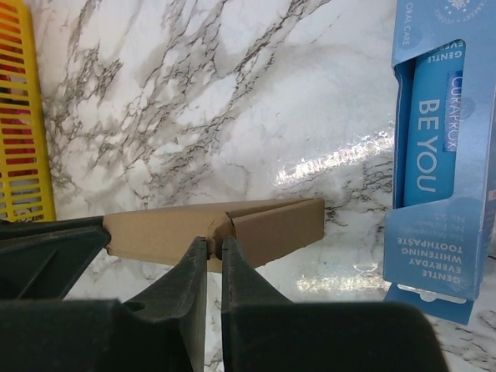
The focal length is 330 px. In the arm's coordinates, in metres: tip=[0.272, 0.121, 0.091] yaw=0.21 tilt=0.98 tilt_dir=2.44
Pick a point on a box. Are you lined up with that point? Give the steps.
Box: at (270, 228)
Going straight down, the gripper lands at: (312, 216)
Gap right in the image ≈ 0.008 m (as if seen from straight overhead; perspective puts the point's pixel left of the landing spot)
Gap up in the image ≈ 0.003 m
Image right, in the arm's axes = (cos(yaw), sin(yaw)) = (cos(0.21), sin(0.21)) = (0.978, 0.208)
Image up, in the arm's axes = (-sin(yaw), cos(yaw)) = (-0.208, 0.978)
Move = gap right * image right + gap up * image up = 0.008 * (0.978, 0.208) + 0.003 * (-0.208, 0.978) = (0.007, 0.005) m
Target = tip + move = (0.272, 0.121) + (0.007, 0.005) = (0.279, 0.126) m
Length of the move = sqrt(0.007^2 + 0.005^2) = 0.009 m
Lined up (within 0.02 m)? 0.009 < 0.02, so yes
